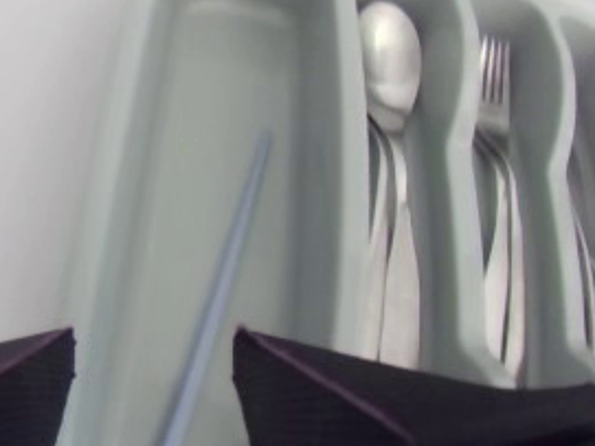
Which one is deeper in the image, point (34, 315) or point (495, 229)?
point (495, 229)

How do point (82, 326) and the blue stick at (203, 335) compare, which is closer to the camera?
point (82, 326)

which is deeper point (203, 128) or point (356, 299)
point (203, 128)

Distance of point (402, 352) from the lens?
206 mm

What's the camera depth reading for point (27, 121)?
203 mm

